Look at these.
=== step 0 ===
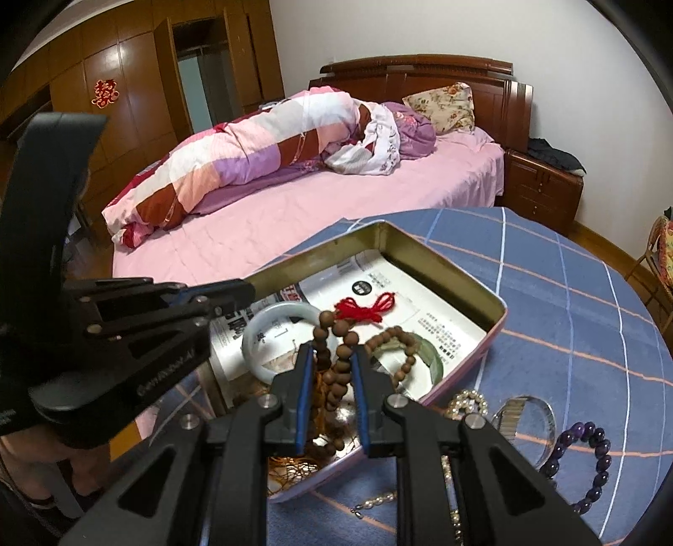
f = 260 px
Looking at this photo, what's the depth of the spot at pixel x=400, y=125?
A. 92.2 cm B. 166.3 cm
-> A.
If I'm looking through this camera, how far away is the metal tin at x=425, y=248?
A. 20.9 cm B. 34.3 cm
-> A.
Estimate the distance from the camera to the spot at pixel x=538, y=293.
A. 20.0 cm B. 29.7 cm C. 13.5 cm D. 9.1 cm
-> A.
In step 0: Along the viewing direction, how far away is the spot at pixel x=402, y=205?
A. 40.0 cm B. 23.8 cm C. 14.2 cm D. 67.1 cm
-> D.
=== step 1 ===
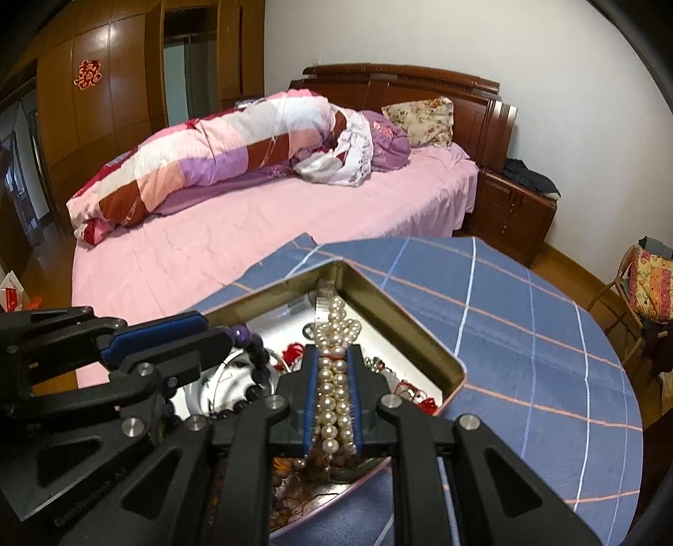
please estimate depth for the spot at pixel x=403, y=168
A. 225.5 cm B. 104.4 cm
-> B.
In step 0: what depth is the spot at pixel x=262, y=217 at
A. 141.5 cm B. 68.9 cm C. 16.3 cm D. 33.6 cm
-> B.
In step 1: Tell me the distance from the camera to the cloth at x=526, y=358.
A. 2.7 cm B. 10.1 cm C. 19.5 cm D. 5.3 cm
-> C.
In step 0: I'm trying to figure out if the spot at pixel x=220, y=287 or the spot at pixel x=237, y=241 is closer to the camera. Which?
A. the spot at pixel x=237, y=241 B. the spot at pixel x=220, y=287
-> B.
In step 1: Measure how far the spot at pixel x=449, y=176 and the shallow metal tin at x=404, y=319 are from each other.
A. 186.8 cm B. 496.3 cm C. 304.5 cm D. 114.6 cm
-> D.
